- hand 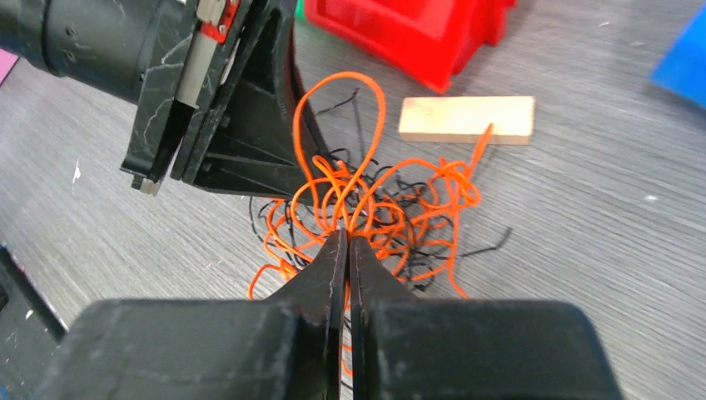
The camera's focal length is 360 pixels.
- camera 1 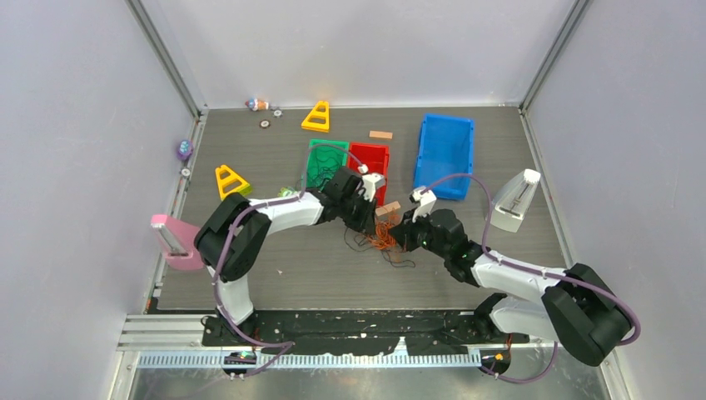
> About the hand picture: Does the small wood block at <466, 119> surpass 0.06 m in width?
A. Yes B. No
B. No
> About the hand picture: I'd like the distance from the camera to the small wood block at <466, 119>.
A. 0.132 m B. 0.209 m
B. 0.209 m
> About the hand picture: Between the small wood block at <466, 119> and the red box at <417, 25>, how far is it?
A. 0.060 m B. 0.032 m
A. 0.060 m
